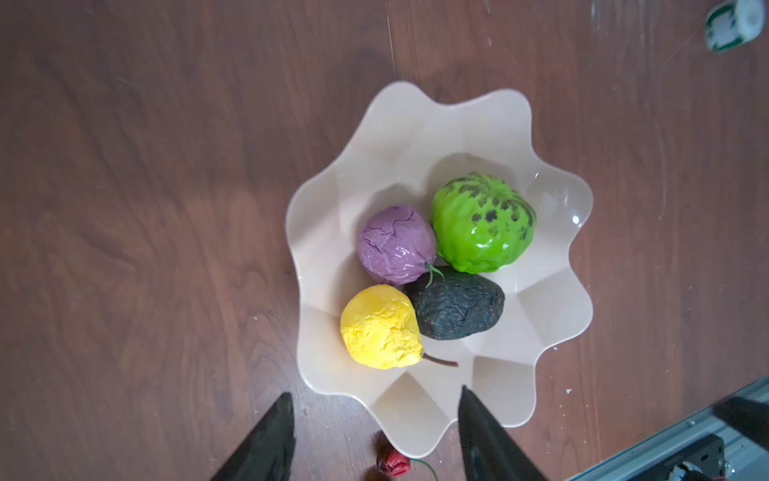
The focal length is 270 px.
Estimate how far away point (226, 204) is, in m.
0.214
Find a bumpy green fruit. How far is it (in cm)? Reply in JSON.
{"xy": [484, 219], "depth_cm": 18.3}
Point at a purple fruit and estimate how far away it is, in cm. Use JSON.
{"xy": [396, 239], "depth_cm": 18.8}
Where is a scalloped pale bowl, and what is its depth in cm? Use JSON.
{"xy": [417, 142], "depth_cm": 22.4}
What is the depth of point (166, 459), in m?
0.211
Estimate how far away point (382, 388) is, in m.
0.213
